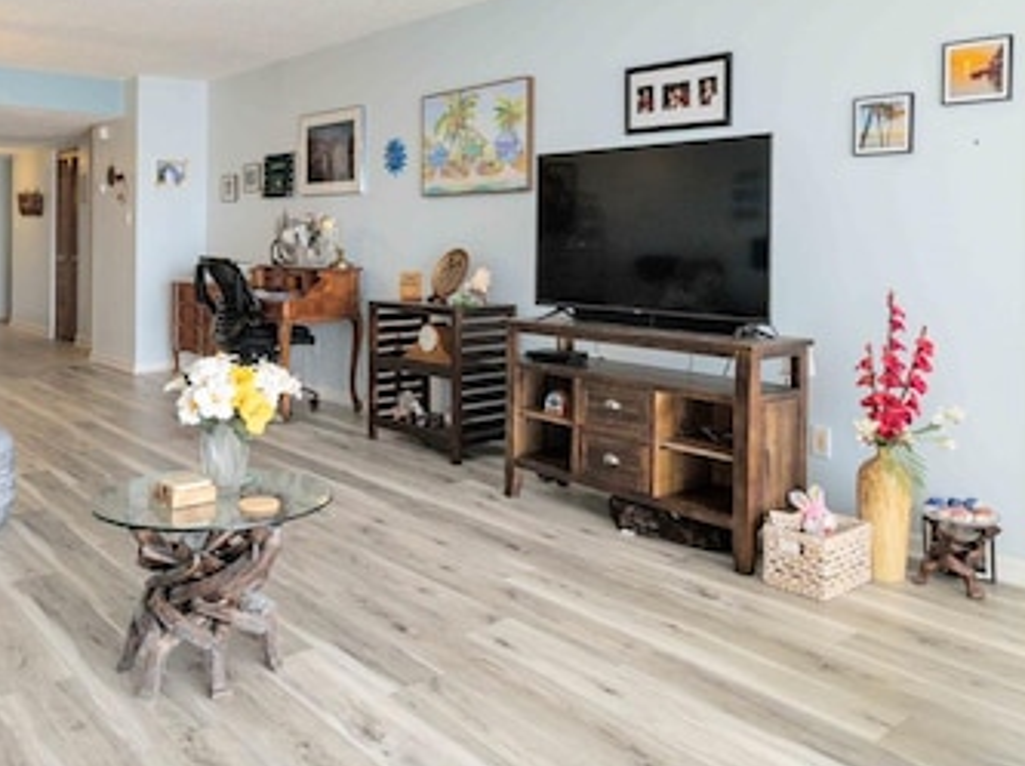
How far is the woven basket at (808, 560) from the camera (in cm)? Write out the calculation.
Endpoints: (759, 555), (871, 555)
Real size ~ 34.8 cm
Size in pixels = 871 - 759 = 112 px
Focal length ~ 930 px
Distance = focal length * real size / size in pixels = 930 * 34.8 / 112 = 289.0 cm
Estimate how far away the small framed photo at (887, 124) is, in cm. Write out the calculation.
Endpoints: (882, 93), (882, 157)
Real size ~ 22.4 cm
Size in pixels = 157 - 93 = 64 px
Distance = focal length * real size / size in pixels = 930 * 22.4 / 64 = 325.5 cm
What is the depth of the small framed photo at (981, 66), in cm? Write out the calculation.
Endpoints: (940, 70), (1012, 70)
Real size ~ 23.4 cm
Size in pixels = 1012 - 940 = 72 px
Distance = focal length * real size / size in pixels = 930 * 23.4 / 72 = 302.2 cm
